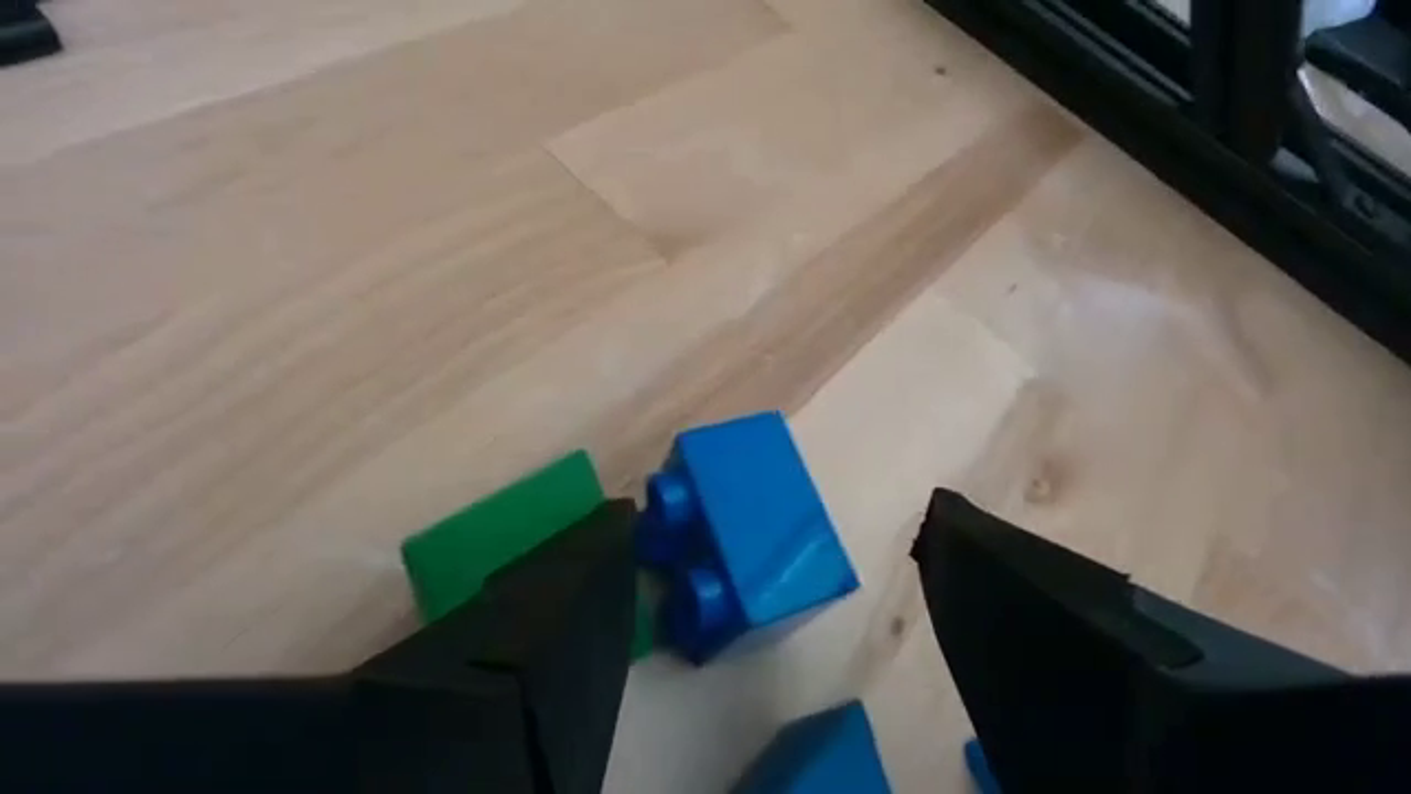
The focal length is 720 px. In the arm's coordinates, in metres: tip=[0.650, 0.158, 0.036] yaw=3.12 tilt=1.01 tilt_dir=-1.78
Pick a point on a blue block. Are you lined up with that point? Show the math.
Blue block: at (750, 530)
Going straight down, the gripper lands at: (777, 521)
Offset right in the picture ≈ -0.005 m
Offset up in the picture ≈ -0.002 m
Picture right, in the arm's axes = (cos(yaw), sin(yaw)) = (cos(3.12), sin(3.12)) = (-1.000, 0.022)
Picture up, in the arm's axes = (-sin(yaw), cos(yaw)) = (-0.022, -1.000)
Move = offset right × picture right + offset up × picture up = -0.005 × (-1.000, 0.022) + (-0.002) × (-0.022, -1.000) = (0.005, 0.002) m
New position = tip + move = (0.650, 0.158) + (0.005, 0.002) = (0.655, 0.160) m
Distance to move = √(0.005² + 0.002²) = 0.005 m
Lined up (within 0.02 m)? 0.005 < 0.02, so yes
